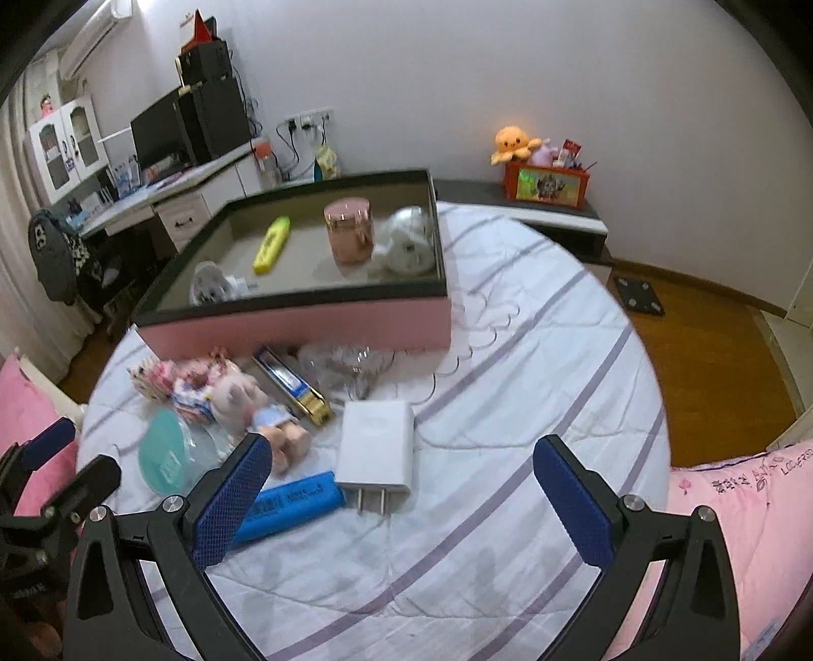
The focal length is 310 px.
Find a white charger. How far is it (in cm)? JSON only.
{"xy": [376, 430], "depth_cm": 16.5}
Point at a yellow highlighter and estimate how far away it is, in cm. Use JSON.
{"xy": [278, 233], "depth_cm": 33.2}
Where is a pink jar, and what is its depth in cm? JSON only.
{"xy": [348, 219], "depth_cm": 26.0}
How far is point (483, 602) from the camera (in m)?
0.111
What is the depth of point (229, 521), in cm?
7.1
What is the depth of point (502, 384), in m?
0.195
